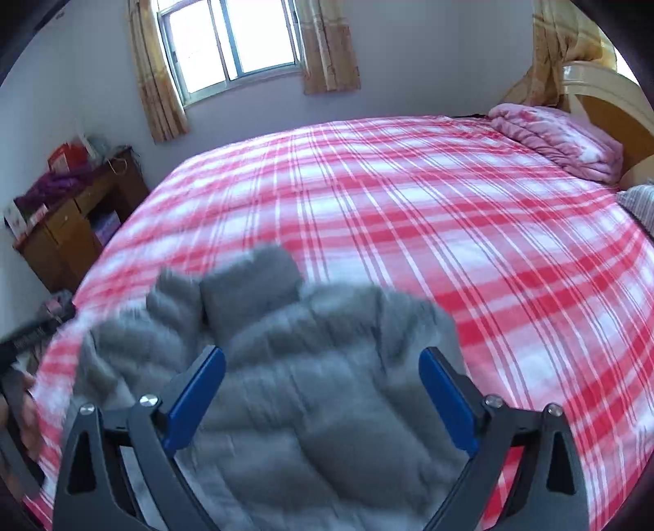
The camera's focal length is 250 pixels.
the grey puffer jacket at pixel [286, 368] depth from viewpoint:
19.1 centimeters
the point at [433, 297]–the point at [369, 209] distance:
18.8 centimeters
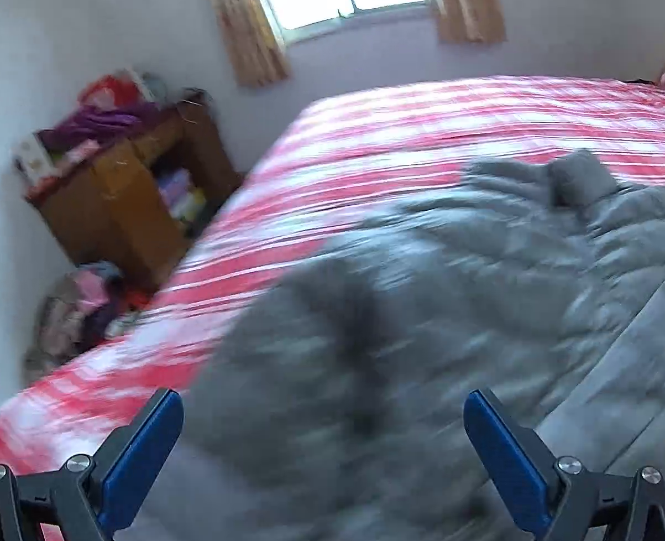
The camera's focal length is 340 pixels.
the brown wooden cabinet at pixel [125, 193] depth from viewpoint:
120.5 centimeters
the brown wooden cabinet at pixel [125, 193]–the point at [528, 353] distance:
146.6 centimeters
